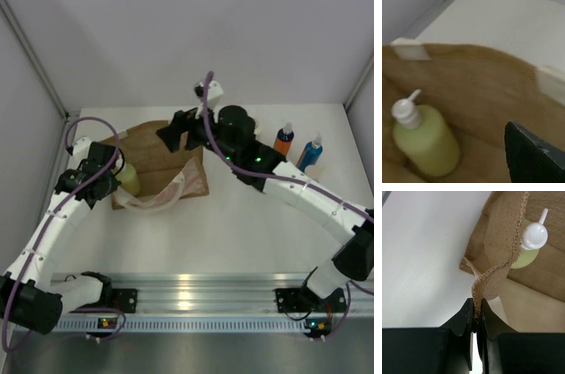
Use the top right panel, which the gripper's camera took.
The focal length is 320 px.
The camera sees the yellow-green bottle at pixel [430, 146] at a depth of 17.6 inches.
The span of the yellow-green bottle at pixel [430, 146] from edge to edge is 2.9 inches.
